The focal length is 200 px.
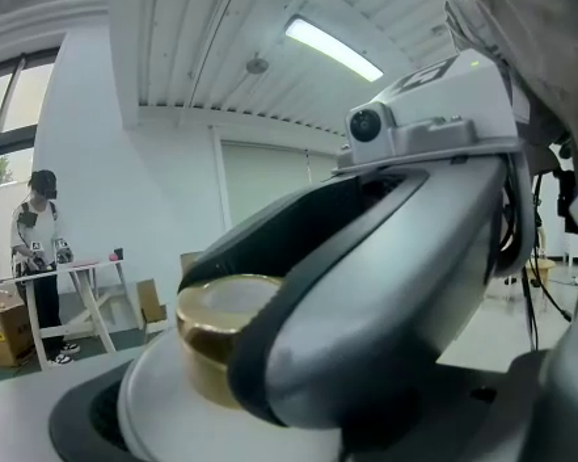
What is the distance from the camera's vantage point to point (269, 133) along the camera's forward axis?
9.776ft

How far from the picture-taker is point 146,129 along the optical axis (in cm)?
189.3

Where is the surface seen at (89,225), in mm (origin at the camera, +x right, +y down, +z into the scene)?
(-2055, -116, 1434)

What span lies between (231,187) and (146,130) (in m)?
1.326

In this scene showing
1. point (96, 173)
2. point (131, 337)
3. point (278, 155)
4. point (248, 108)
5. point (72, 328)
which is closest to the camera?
point (72, 328)

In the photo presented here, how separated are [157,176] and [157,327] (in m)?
1.745

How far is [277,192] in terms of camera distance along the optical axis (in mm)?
3100

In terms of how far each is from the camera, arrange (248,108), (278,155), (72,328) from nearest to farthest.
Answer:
(72,328), (248,108), (278,155)

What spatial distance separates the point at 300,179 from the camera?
3466 millimetres

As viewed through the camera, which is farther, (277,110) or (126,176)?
(277,110)

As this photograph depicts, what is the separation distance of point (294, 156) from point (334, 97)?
116.7 centimetres

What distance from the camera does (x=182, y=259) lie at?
2.039 metres

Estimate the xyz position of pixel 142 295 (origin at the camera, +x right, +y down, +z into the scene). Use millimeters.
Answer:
(-1557, 691, 1677)

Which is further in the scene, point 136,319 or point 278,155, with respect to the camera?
point 278,155

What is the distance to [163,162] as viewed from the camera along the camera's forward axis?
6.579ft

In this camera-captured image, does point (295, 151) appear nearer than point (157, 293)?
No

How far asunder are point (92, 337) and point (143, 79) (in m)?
2.718

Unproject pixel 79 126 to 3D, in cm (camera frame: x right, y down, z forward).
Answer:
(-231.2, -132.3, 137.2)

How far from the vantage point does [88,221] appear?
1427 millimetres

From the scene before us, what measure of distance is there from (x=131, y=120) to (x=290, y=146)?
2455mm

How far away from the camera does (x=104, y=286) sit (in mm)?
1357

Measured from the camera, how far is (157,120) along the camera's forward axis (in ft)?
6.376

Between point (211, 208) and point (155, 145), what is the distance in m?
1.058
